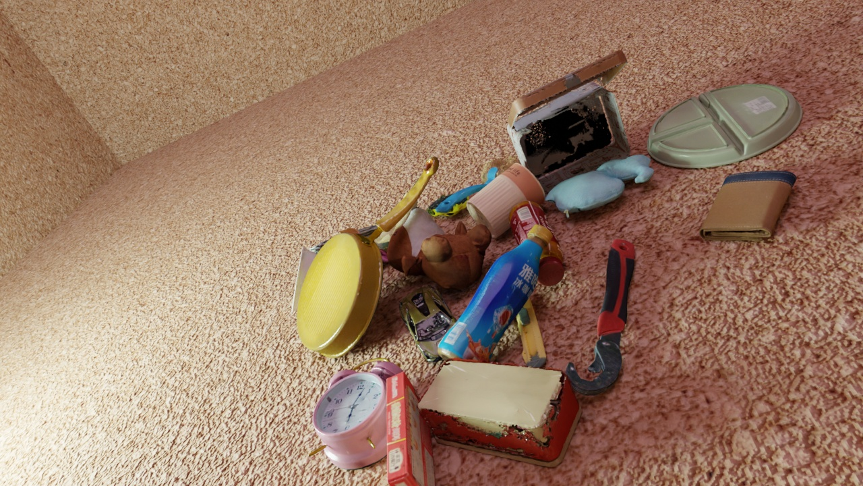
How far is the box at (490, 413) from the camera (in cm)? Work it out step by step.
Edges: (426, 391), (576, 423)
Physical size ≈ 17.0 cm
Size in the image = √((576 - 426)² + (423 - 391)²) = 153 px
Focal length ≈ 620 px
Distance = focal length · physical size / size in the image = 620 · 17.0 / 153 = 68.9 cm
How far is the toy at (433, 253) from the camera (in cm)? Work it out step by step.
Edges: (390, 235), (483, 262)
Physical size ≈ 15.5 cm
Size in the image = √((483 - 390)² + (262 - 235)²) = 97 px
Distance = focal length · physical size / size in the image = 620 · 15.5 / 97 = 99.1 cm
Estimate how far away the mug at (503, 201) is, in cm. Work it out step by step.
Edges: (476, 223), (535, 177)
Physical size ≈ 12.7 cm
Size in the image = √((535 - 476)² + (223 - 177)²) = 75 px
Distance = focal length · physical size / size in the image = 620 · 12.7 / 75 = 105.0 cm
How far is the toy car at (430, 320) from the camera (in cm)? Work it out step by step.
Edges: (406, 297), (440, 359)
Physical size ≈ 10.3 cm
Size in the image = √((440 - 406)² + (359 - 297)²) = 71 px
Distance = focal length · physical size / size in the image = 620 · 10.3 / 71 = 89.9 cm
